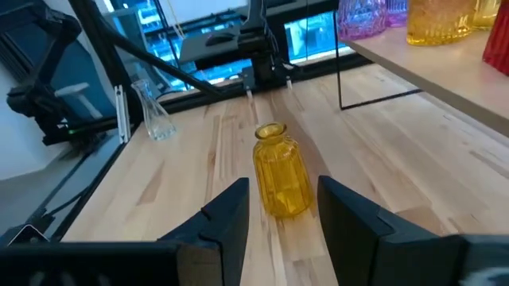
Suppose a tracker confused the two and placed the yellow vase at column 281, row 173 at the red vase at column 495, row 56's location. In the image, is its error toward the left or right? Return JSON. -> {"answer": "right"}
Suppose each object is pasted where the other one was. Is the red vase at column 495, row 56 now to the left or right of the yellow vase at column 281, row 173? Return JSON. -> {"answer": "left"}
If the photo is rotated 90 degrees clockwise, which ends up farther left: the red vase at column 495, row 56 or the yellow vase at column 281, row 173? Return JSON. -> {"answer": "the yellow vase"}
